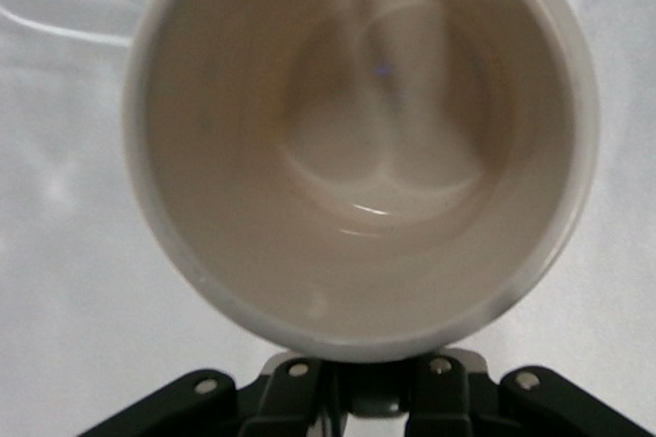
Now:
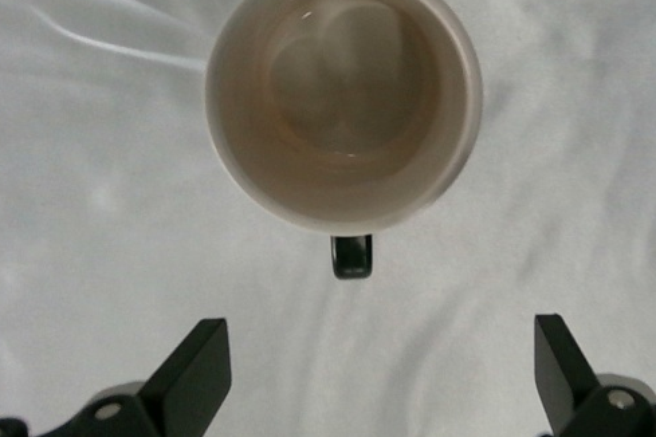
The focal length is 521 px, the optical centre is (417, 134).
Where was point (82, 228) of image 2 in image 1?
[39, 223]
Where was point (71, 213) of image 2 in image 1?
[28, 207]
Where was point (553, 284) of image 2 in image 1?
[553, 279]
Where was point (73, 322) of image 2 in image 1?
[34, 323]
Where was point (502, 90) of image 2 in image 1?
hidden
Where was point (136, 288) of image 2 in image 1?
[96, 287]
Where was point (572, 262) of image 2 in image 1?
[573, 252]
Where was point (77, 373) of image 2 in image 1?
[40, 379]
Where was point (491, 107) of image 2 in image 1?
hidden
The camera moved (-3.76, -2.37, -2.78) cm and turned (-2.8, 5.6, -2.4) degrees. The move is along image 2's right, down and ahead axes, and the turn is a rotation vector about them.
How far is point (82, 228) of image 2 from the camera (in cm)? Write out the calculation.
Same point in image 1: (39, 223)
Lens distortion: small
With the camera's turn undone = (39, 223) rotated by (2.8, -5.6, 2.4) degrees = (-45, 185)
Shift in x = -45 - 82 = -127 px
Pixels from centre = -45 - 417 = -462 px
Depth = (focal length * move right - pixels from centre * move ahead) / shift = (521 * (-3.76) - (-462) * (-2.78)) / (-127) = (-1958.96 - 1284.36) / (-127) = -3243.32 / (-127) = 25.5 cm
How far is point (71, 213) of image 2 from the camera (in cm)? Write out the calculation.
Same point in image 1: (28, 207)
Lens distortion: small
With the camera's turn undone = (28, 207) rotated by (2.8, -5.6, 2.4) degrees = (-58, 167)
Shift in x = -58 - 71 = -129 px
Pixels from centre = -58 - 417 = -475 px
Depth = (focal length * move right - pixels from centre * move ahead) / shift = (521 * (-3.76) - (-475) * (-2.78)) / (-129) = (-1958.96 - 1320.5) / (-129) = -3279.46 / (-129) = 25.4 cm
